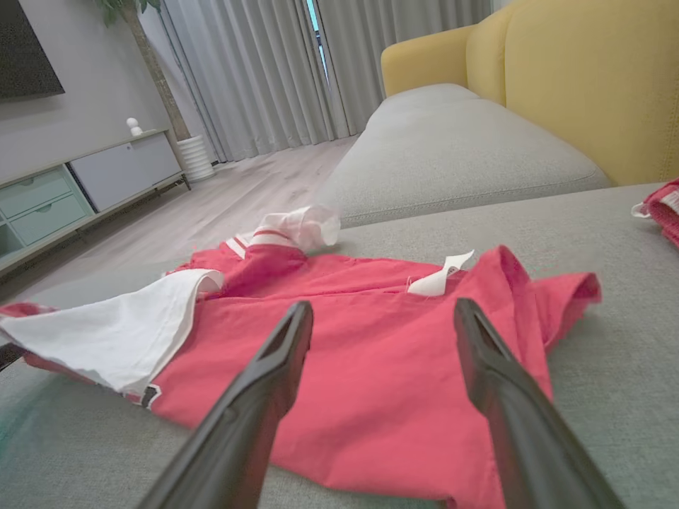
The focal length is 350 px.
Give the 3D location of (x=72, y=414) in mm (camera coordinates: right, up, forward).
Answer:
(-191, -115, 256)

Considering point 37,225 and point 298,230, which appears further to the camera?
point 37,225

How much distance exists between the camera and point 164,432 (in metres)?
0.22

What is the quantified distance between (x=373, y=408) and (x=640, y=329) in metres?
0.16

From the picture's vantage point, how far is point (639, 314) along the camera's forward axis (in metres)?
0.19

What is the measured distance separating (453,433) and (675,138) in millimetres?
555

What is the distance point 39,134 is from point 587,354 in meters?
3.03

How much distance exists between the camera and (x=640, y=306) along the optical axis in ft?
0.64

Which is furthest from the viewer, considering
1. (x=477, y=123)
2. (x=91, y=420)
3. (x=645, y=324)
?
(x=477, y=123)

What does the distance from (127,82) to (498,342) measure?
3712 millimetres

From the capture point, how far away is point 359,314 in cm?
23.5

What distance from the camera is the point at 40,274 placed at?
1.99 m

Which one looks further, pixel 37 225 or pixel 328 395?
pixel 37 225

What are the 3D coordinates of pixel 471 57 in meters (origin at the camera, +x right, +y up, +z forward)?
(0.789, 1.179, 2.088)

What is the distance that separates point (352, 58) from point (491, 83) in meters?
2.19

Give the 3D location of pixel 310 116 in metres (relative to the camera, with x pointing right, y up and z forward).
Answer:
(-0.275, 1.367, 3.643)

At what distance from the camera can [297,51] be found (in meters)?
3.41

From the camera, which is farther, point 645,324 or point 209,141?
point 209,141

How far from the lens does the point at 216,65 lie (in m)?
3.62

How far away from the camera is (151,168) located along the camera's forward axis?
269.9 cm

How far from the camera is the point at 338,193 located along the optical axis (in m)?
0.68

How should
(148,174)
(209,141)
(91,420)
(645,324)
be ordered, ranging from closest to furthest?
(645,324)
(91,420)
(148,174)
(209,141)

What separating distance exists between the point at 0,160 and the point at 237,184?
1.33 m
